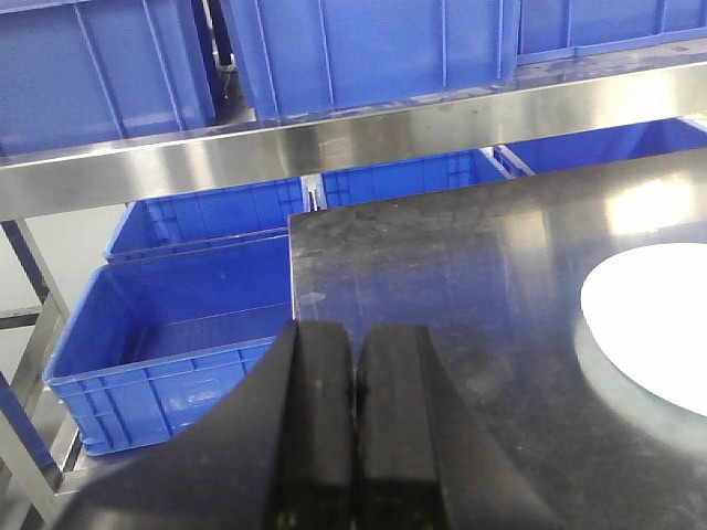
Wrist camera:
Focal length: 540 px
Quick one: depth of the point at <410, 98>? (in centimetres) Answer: 61.9 cm
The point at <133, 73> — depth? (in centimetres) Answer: 58.9 cm
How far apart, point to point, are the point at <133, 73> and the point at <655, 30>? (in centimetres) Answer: 67.8 cm
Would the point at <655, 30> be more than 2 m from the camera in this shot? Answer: No
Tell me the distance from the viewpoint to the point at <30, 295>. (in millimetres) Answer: 1912 mm
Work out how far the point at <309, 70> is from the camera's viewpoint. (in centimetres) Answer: 61.5 cm
